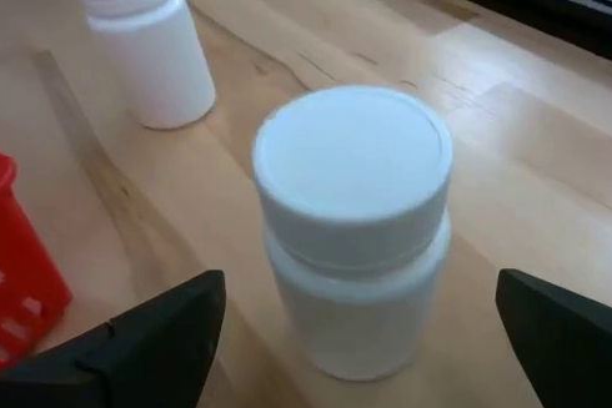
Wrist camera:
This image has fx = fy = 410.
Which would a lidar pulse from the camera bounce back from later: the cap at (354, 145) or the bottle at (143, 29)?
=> the bottle
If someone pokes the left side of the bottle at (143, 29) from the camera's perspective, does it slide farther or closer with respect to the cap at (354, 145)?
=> closer
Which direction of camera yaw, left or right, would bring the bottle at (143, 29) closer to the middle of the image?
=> left
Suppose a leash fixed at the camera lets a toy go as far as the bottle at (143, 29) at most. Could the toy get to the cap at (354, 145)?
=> yes
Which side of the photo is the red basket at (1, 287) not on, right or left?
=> right
